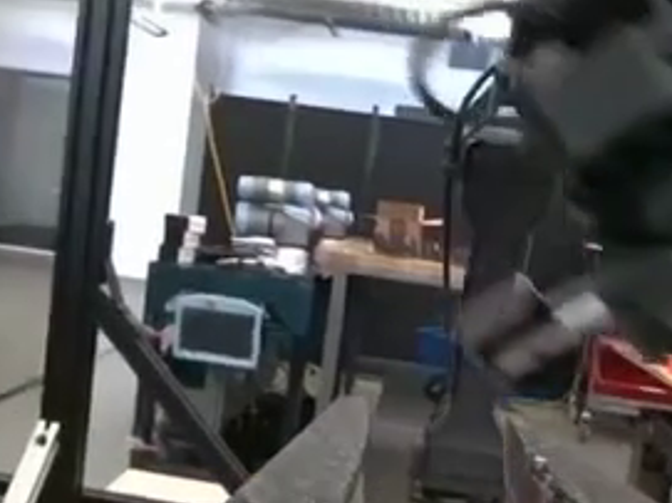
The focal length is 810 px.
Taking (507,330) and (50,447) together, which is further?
(50,447)

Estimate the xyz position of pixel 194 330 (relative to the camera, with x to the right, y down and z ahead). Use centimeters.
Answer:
(-46.3, 26.3, 262.6)

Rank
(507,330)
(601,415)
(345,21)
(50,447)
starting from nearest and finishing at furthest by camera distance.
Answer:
(507,330) < (50,447) < (601,415) < (345,21)

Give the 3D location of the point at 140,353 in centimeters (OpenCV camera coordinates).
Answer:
(-17.0, 8.9, 69.4)

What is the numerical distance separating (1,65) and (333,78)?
188.3 centimetres

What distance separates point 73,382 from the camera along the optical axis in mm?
701

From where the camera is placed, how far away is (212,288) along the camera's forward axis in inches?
105.25

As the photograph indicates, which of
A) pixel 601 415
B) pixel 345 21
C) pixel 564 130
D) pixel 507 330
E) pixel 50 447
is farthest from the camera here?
pixel 345 21

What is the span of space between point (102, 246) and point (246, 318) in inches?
75.91

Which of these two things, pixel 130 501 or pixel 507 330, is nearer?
pixel 507 330

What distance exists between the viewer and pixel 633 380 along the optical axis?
3.439 m

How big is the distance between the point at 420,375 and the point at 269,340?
109.6 cm

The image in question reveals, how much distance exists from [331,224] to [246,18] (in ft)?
7.453

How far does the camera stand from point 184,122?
15.606 ft

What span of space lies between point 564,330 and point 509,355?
2.4 centimetres

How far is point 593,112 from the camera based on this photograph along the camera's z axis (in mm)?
269

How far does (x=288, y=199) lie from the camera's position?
2721mm

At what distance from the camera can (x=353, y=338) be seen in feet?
9.727

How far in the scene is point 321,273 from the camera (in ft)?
9.037

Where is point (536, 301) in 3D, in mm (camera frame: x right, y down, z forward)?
(80, 20, 319)

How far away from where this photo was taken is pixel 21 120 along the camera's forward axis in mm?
4625

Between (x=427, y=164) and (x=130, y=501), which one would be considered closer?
(x=130, y=501)

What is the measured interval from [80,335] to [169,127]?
164.77 inches
